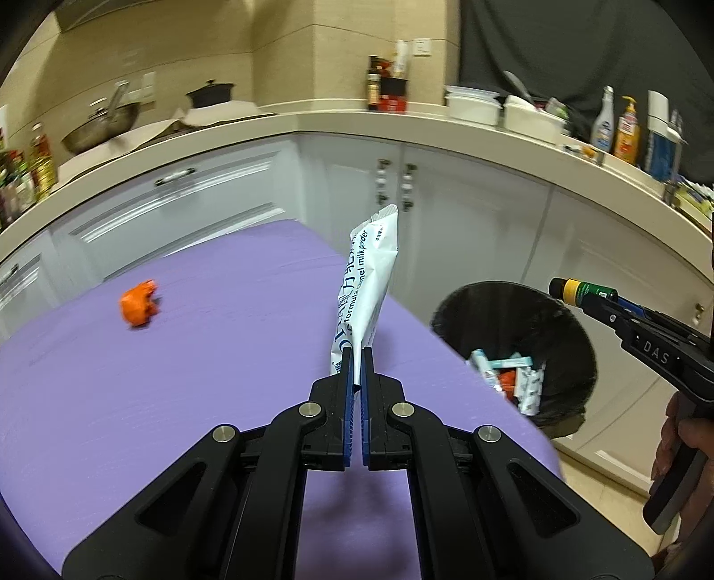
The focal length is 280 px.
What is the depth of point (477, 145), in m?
0.42
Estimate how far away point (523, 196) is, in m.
0.43
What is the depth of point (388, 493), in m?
0.14
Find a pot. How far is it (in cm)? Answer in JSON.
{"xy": [214, 93], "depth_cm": 68.6}
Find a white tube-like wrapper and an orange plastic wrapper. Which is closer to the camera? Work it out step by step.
White tube-like wrapper: at (373, 248), depth ≈ 16.1 cm
Orange plastic wrapper: at (137, 307), depth ≈ 23.6 cm
Compare the depths: 16.1 < 23.6
Answer: white tube-like wrapper
